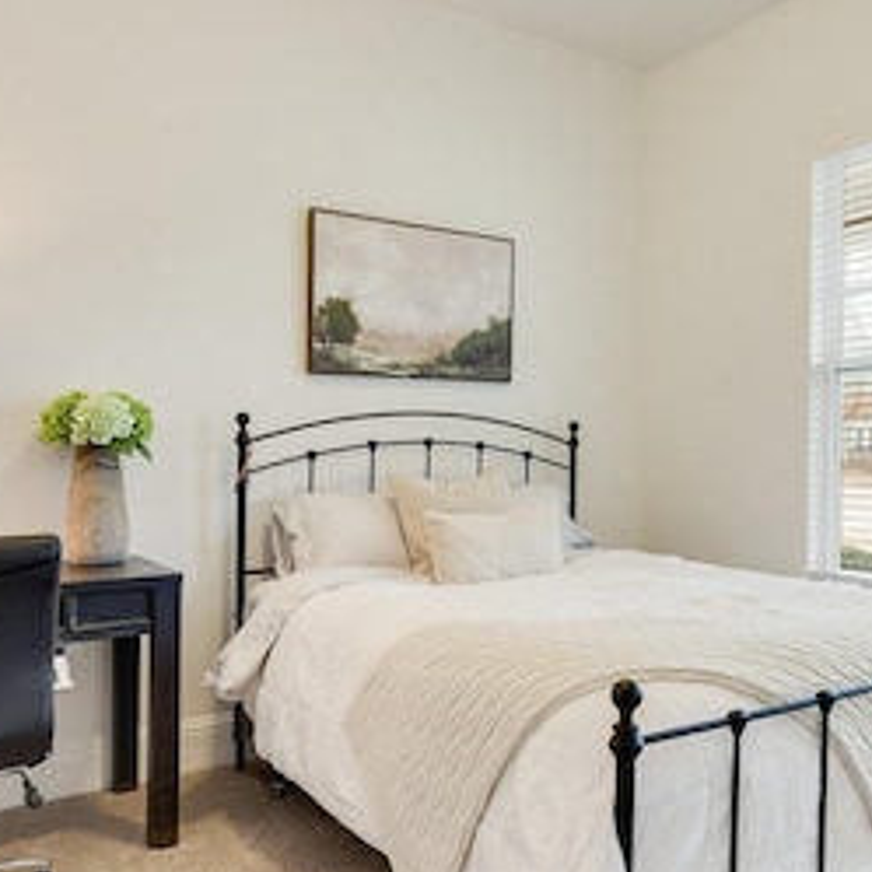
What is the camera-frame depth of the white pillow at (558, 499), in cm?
345.7
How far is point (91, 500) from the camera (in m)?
2.766
